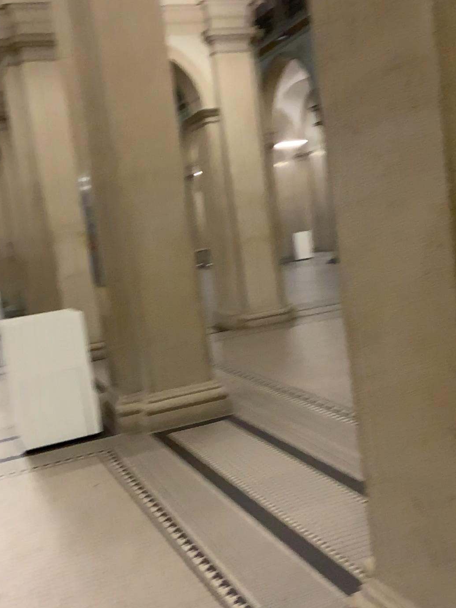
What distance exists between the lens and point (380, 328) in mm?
2078

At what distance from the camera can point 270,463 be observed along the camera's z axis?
14.4 feet

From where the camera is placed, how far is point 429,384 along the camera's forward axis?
6.27 feet

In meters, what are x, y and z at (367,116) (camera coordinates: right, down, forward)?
(0.39, -0.52, 1.96)

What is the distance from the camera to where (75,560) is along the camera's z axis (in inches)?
134

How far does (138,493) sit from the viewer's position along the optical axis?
13.6ft

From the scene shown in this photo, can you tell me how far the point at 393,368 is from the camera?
2038 millimetres

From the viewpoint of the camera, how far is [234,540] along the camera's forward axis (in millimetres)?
3394

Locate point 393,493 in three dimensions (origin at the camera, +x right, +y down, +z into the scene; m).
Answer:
(0.50, 0.58, 2.15)

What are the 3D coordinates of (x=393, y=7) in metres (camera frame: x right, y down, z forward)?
(0.42, -0.75, 1.80)

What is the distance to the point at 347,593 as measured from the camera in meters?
2.83

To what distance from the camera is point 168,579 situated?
3.09 meters
